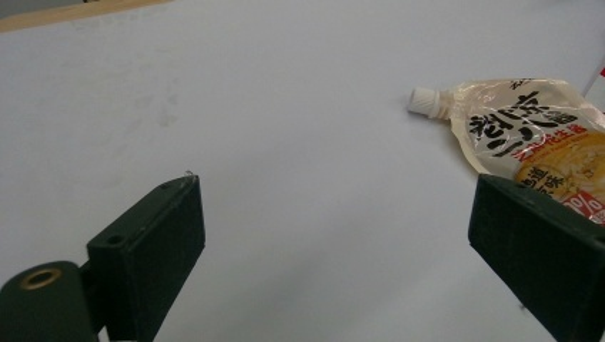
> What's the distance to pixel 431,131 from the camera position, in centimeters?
About 21.2 cm
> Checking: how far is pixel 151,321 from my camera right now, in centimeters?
About 6.8 cm
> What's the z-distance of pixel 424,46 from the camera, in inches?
About 11.0 in
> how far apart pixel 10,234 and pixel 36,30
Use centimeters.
About 22.4 cm
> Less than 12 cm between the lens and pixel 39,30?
No
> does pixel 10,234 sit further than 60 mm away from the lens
Yes
